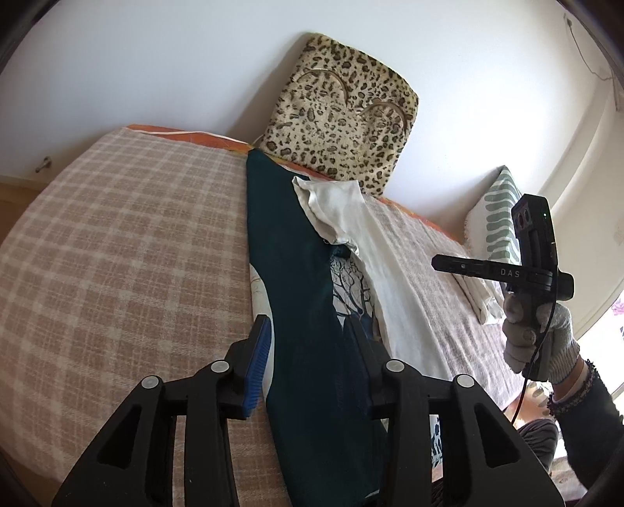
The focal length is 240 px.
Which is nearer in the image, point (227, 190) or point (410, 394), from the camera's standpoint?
point (410, 394)

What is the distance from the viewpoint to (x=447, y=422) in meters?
0.051

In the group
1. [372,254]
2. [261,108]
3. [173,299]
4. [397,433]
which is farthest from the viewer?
[261,108]

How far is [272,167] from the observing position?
441 mm

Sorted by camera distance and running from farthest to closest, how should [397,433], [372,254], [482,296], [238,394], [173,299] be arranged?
[482,296]
[372,254]
[173,299]
[238,394]
[397,433]

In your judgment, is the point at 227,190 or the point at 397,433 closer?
the point at 397,433

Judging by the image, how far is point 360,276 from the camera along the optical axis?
33.9 centimetres

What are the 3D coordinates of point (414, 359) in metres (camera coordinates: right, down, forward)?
(0.136, 0.128, 0.267)

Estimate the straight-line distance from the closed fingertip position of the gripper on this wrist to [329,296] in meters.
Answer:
0.151

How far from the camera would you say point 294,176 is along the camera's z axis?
43.9cm

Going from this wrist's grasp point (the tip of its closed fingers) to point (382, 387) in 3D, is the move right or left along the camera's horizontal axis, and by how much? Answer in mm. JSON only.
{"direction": "right", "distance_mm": 24}

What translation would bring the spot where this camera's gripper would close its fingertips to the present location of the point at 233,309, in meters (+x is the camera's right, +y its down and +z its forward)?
(-0.070, 0.013, 0.088)

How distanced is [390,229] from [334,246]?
23.7cm

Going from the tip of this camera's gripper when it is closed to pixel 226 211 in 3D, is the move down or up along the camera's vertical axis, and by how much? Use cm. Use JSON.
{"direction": "up", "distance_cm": 9.9}

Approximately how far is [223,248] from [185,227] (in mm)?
57

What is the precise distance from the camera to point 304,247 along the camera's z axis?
32.2 centimetres

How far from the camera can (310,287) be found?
0.896 feet

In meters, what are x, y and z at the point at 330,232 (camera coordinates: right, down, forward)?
(0.034, -0.040, 0.359)

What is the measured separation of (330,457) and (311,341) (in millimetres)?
114

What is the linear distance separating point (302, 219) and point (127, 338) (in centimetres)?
29.3

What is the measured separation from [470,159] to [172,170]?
0.969 m

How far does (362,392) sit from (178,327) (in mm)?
171

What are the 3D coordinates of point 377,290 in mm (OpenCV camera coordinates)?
(97, 44, 325)

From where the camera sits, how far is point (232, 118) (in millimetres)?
543

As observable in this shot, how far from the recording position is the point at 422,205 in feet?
2.776

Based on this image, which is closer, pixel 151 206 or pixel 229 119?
pixel 151 206

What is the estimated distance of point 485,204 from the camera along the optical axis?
31.78 inches
